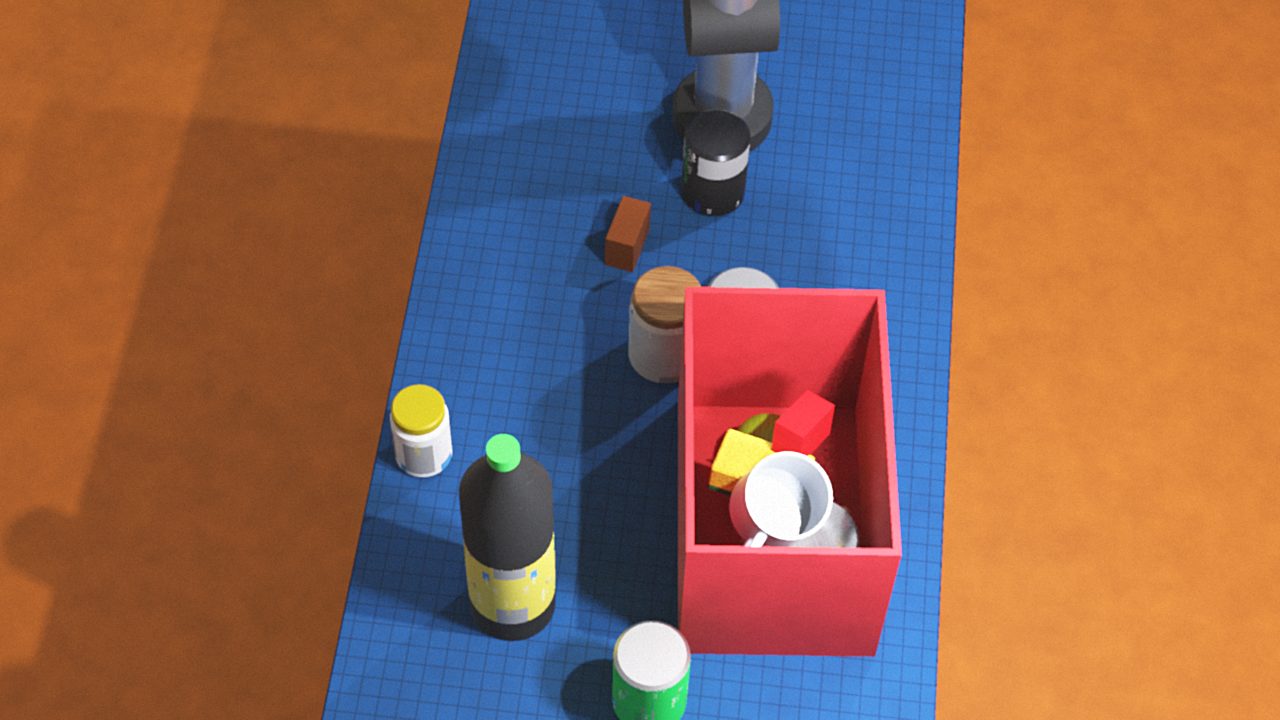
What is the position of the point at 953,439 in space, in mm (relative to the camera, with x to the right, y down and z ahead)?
(468, 119, 3269)

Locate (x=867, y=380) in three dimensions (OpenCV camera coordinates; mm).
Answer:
(236, 21, 2271)

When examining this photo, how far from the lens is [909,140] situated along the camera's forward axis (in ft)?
8.482

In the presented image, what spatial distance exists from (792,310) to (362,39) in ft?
5.416

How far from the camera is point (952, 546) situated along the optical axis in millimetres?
3170

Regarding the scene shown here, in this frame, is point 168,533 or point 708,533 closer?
point 708,533

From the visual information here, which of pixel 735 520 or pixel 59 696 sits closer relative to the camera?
pixel 735 520

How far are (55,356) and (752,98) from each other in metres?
1.308

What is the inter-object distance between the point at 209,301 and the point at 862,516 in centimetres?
142.8

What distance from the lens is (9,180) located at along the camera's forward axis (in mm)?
3494

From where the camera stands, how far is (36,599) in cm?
309.5

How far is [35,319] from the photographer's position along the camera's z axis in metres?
3.351

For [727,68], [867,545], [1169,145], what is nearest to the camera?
[867,545]

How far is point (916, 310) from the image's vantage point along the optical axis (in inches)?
96.60

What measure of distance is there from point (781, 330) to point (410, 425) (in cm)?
39.3

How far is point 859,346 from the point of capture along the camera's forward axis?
227.4cm

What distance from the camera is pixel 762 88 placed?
2578 mm
